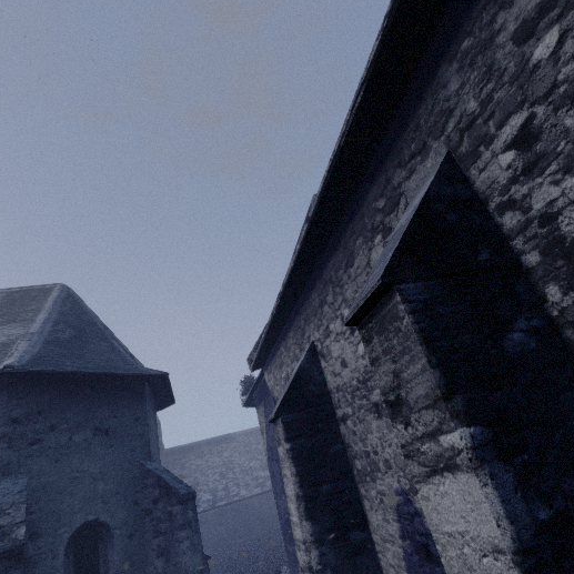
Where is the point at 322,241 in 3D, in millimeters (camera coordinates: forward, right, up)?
(5580, 568, 716)

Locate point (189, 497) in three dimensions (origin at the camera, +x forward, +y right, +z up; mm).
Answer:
(8944, -2446, -5315)

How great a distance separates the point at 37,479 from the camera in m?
7.50

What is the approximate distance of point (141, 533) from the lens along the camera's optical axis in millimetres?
8519

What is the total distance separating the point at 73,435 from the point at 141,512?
8.21 ft

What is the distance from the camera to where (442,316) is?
218cm

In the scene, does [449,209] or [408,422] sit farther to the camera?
[449,209]

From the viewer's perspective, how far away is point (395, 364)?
2.30 metres

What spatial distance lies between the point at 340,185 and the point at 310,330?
10.2 ft

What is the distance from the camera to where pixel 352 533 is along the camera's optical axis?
5.27 meters

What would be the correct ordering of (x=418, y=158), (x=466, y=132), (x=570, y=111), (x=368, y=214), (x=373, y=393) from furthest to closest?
(x=373, y=393)
(x=368, y=214)
(x=418, y=158)
(x=466, y=132)
(x=570, y=111)

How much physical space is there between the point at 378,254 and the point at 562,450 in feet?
8.95

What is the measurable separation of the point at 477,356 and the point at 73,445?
30.5ft

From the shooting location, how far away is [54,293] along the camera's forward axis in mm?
12038

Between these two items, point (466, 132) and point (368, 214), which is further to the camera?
point (368, 214)

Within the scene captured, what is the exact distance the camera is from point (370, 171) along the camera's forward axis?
4.25m

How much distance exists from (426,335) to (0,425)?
9.06 m

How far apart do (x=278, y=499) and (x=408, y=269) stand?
14595 mm

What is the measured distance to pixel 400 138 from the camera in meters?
3.66

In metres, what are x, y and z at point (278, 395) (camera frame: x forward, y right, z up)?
(9.67, -0.23, -2.97)

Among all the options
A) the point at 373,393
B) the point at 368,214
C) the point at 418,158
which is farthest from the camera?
the point at 373,393

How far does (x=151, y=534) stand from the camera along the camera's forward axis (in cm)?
846

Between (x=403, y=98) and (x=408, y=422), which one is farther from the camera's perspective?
(x=403, y=98)
